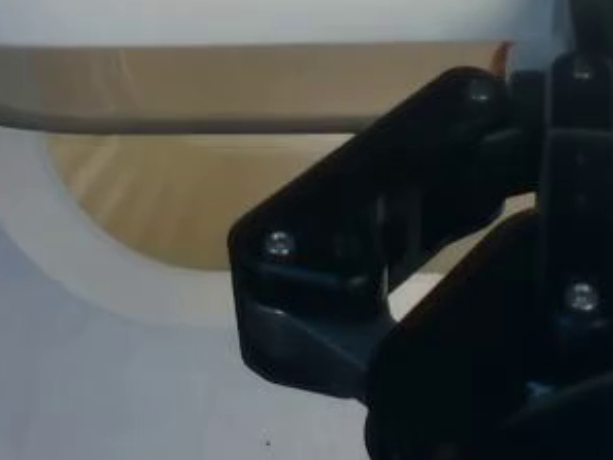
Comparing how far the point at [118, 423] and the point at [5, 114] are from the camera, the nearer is the point at [5, 114].
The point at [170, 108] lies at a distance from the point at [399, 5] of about 55 mm.
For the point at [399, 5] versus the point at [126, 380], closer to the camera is the point at [399, 5].
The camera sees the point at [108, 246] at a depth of 414 mm.
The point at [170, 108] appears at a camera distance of 276 mm.
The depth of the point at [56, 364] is 588 mm.
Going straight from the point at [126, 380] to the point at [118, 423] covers 23 mm.
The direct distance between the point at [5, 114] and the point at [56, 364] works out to 330 mm.
